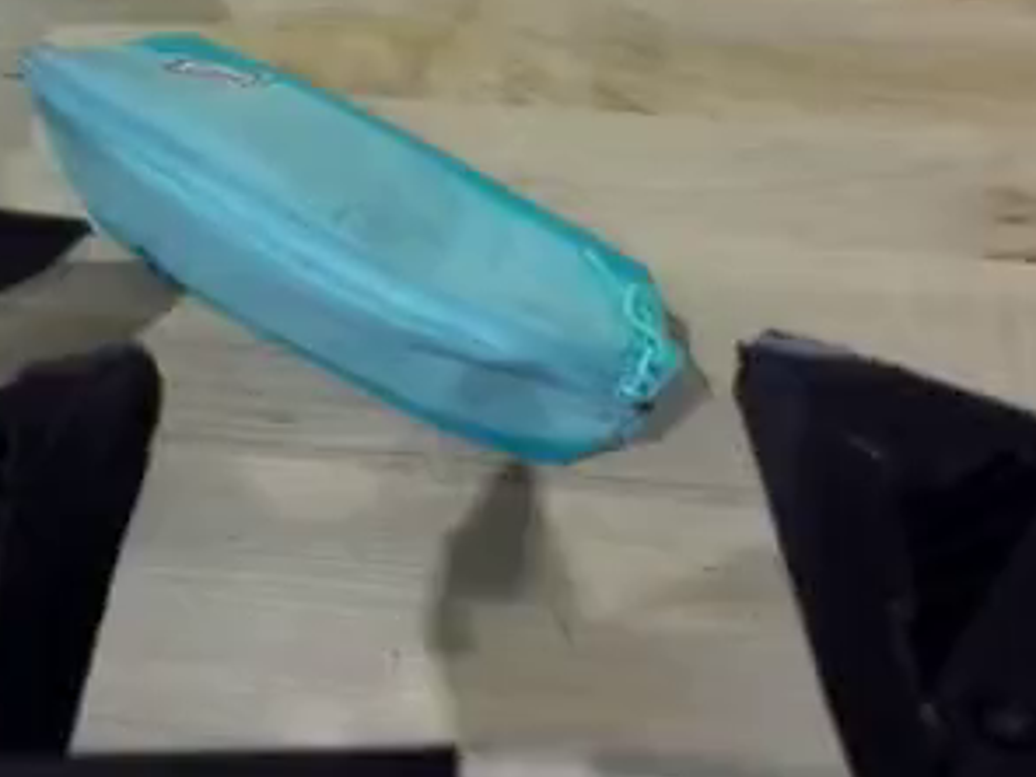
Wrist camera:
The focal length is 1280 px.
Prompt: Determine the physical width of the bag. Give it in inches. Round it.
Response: About 3 inches.

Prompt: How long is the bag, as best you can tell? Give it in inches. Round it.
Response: About 8 inches.

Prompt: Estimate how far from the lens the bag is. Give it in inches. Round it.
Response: About 14 inches.

